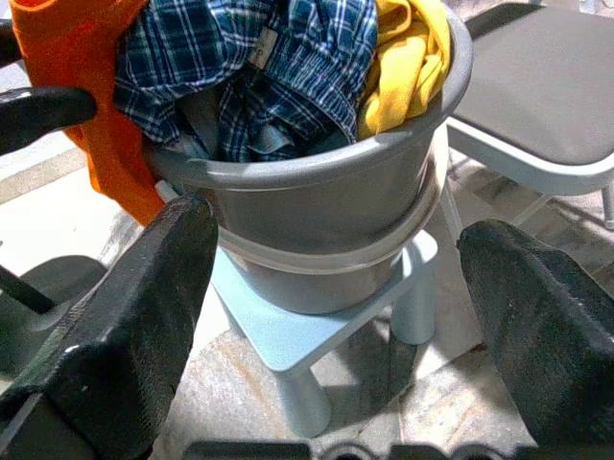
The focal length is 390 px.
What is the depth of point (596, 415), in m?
0.060
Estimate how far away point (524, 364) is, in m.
0.075
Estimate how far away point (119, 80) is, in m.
0.249
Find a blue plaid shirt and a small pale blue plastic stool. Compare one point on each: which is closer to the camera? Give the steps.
Blue plaid shirt: pixel (184, 47), depth ≈ 23.8 cm
Small pale blue plastic stool: pixel (289, 340), depth ≈ 52.3 cm
Depths: 23.8 < 52.3
Closer: blue plaid shirt
